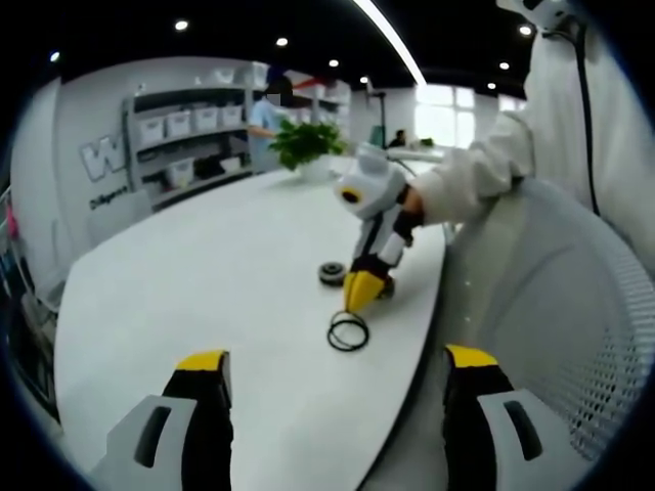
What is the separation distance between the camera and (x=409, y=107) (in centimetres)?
417.7

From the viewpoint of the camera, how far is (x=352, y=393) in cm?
16.9

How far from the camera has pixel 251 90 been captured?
1.952 metres

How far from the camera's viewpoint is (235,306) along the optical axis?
0.277m

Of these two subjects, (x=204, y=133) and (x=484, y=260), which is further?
(x=204, y=133)

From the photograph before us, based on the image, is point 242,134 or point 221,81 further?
point 242,134

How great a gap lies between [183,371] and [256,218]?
55.6 centimetres

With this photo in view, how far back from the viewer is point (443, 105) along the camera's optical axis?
3.748 m

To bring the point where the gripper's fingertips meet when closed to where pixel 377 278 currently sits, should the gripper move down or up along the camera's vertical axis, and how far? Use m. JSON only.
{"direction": "up", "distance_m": 0.029}

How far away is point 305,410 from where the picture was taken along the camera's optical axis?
15.3 cm

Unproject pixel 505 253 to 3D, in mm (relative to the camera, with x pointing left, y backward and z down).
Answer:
(-213, -208, 3)

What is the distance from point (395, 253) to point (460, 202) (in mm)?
141

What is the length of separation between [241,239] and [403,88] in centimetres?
564.6

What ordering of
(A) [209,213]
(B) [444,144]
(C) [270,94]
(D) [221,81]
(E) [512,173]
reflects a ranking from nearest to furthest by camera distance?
(E) [512,173]
(A) [209,213]
(C) [270,94]
(D) [221,81]
(B) [444,144]

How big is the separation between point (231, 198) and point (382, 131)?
1771 millimetres

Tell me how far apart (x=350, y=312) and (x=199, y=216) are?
691 millimetres

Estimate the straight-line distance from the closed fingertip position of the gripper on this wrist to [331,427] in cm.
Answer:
9.3

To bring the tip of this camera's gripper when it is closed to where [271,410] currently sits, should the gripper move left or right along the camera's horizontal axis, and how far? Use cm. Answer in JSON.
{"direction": "left", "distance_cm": 5.8}

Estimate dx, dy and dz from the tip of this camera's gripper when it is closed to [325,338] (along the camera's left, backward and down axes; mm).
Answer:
(11, -114, 39)

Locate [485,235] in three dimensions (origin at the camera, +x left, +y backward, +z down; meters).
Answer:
(-0.237, -0.277, -0.024)

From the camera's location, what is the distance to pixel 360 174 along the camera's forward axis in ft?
0.789

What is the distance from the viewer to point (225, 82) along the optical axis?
66.99 inches

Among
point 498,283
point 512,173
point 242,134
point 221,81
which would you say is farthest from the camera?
point 242,134

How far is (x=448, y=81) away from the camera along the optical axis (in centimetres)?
335.8

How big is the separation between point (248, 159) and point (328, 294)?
10.003 feet

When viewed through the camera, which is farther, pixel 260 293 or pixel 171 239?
pixel 171 239

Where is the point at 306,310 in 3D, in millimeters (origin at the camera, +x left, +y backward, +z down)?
(33, -269, 76)
